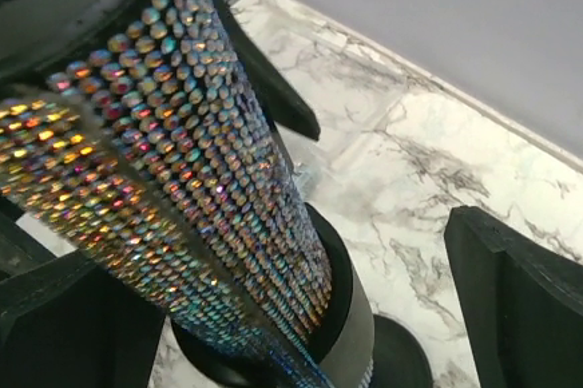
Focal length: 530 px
To center the gripper on the microphone, go left or right? The answer is left.
